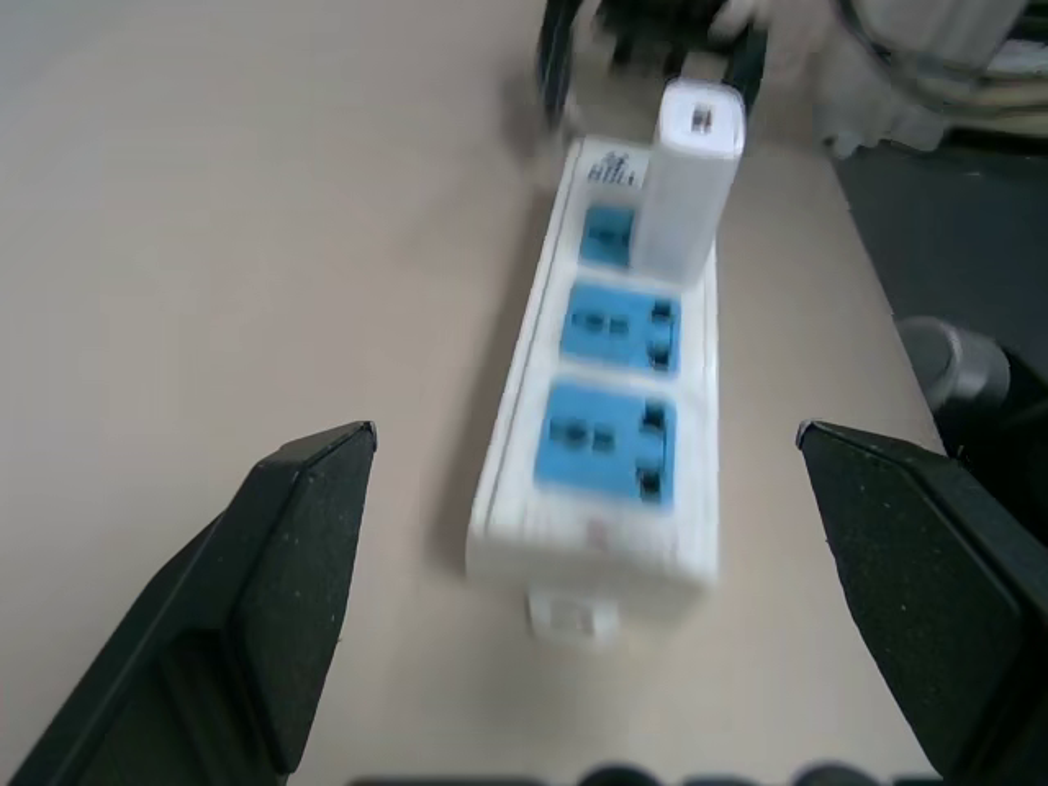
> Moving the white charger at pixel (700, 138) toward the power strip at pixel (595, 506): up or down, as seen in the picture?
A. up B. down
B.
> is the white charger at pixel (700, 138) less than 4 centimetres across
A. Yes B. No
A.
